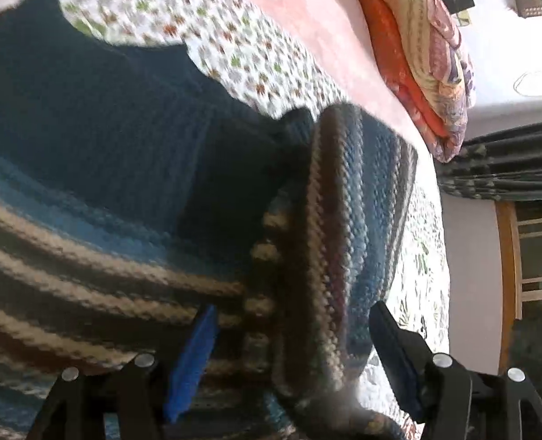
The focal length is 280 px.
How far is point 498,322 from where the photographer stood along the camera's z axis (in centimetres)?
169.9

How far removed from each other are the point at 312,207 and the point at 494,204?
2.758 m

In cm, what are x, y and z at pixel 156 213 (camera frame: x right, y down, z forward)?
(-5.8, -0.4, 12.9)

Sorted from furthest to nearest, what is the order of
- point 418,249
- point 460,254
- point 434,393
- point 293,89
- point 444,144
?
point 460,254 > point 444,144 > point 418,249 > point 293,89 > point 434,393

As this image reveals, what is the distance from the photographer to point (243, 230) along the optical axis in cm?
16.2

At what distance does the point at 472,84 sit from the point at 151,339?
930mm

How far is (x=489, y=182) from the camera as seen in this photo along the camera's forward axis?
192.3 centimetres

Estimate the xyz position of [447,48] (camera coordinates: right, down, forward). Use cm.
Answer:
(42.8, -44.7, 48.4)

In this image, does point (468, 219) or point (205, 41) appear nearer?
point (205, 41)

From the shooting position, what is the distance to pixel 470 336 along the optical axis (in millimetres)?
1847

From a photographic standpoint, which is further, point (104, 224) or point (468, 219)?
point (468, 219)

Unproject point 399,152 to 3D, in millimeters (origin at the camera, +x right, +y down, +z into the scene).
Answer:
(89, -50, 175)

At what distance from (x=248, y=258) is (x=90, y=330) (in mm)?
97

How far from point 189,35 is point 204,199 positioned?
0.146 metres

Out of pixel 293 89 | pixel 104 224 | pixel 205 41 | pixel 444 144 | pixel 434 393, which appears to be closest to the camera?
pixel 434 393

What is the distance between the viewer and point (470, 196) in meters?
2.107

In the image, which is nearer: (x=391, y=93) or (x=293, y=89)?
(x=293, y=89)

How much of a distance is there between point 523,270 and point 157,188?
9.243 ft

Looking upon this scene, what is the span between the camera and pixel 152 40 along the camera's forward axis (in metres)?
0.155

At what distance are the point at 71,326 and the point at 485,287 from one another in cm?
275.2

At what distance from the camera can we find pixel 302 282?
12.6cm

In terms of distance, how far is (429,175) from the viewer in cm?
75.0

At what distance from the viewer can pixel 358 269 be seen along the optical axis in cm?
13.0
